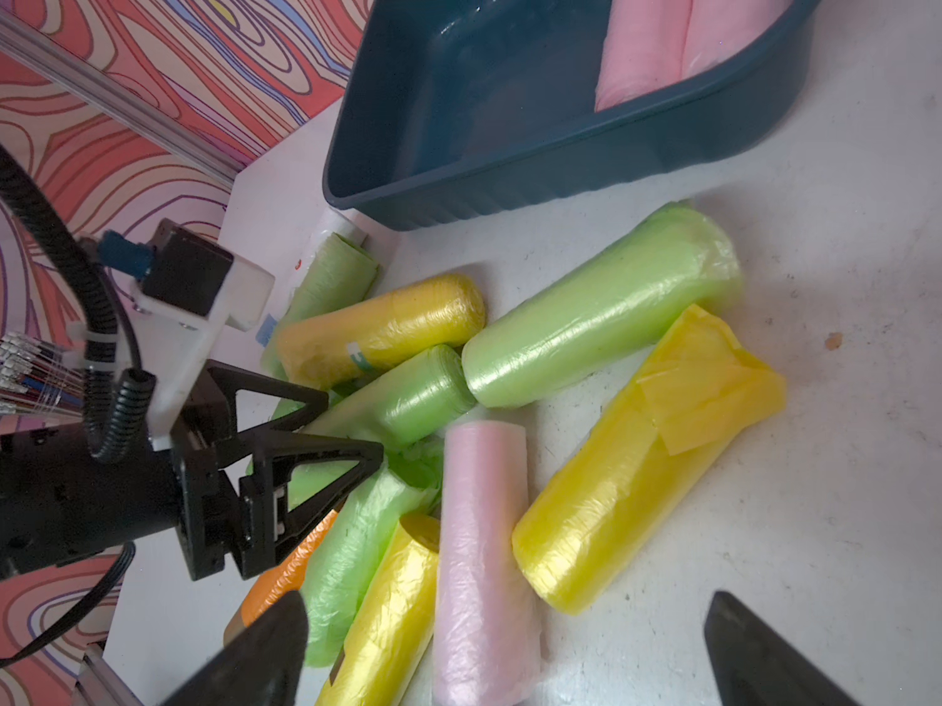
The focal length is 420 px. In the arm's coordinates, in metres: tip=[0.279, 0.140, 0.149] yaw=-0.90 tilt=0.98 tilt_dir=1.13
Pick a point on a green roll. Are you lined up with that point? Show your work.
Green roll: pixel (607, 311)
Where the gripper would land if lowered straight down: (667, 585)
Offset right in the image ≈ -0.004 m
Offset up in the image ≈ 0.122 m
Image right, in the arm's axes = (cos(yaw), sin(yaw)) = (cos(-0.90), sin(-0.90)) = (0.622, -0.783)
Image up, in the arm's axes = (-sin(yaw), cos(yaw)) = (0.783, 0.622)
Move = offset right · image right + offset up · image up = -0.004 · (0.622, -0.783) + 0.122 · (0.783, 0.622) = (0.093, 0.079) m
New position = tip + move = (0.279, 0.140) + (0.093, 0.079) = (0.372, 0.219) m
Length of the move = √(0.093² + 0.079²) = 0.122 m
Lined up (within 0.02 m)? 0.122 ≥ 0.02, so no
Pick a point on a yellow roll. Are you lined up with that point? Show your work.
Yellow roll: pixel (703, 389)
Where the gripper would land if lowered straight down: (667, 585)
Offset right in the image ≈ 0.036 m
Offset up in the image ≈ 0.074 m
Image right, in the arm's axes = (cos(yaw), sin(yaw)) = (cos(-0.90), sin(-0.90)) = (0.622, -0.783)
Image up, in the arm's axes = (-sin(yaw), cos(yaw)) = (0.783, 0.622)
Move = offset right · image right + offset up · image up = 0.036 · (0.622, -0.783) + 0.074 · (0.783, 0.622) = (0.080, 0.018) m
New position = tip + move = (0.279, 0.140) + (0.080, 0.018) = (0.359, 0.158) m
Length of the move = √(0.080² + 0.018²) = 0.082 m
Lined up (within 0.02 m)? 0.082 ≥ 0.02, so no
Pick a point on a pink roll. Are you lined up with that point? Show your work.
Pink roll: pixel (490, 606)
Where the gripper would land if lowered straight down: (667, 585)
Offset right in the image ≈ -0.080 m
Offset up in the image ≈ -0.011 m
Image right, in the arm's axes = (cos(yaw), sin(yaw)) = (cos(-0.90), sin(-0.90)) = (0.622, -0.783)
Image up, in the arm's axes = (-sin(yaw), cos(yaw)) = (0.783, 0.622)
Move = offset right · image right + offset up · image up = -0.080 · (0.622, -0.783) + (-0.011) · (0.783, 0.622) = (-0.058, 0.056) m
New position = tip + move = (0.279, 0.140) + (-0.058, 0.056) = (0.221, 0.196) m
Length of the move = √((-0.058)² + 0.056²) = 0.081 m
Lined up (within 0.02 m)? 0.081 ≥ 0.02, so no
